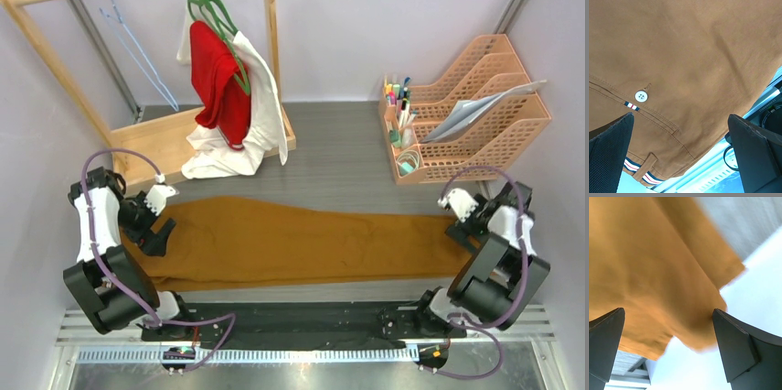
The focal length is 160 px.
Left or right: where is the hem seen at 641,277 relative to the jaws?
Left!
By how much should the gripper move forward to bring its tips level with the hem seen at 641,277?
The hem seen at 641,277 is 2.5 centimeters ahead.
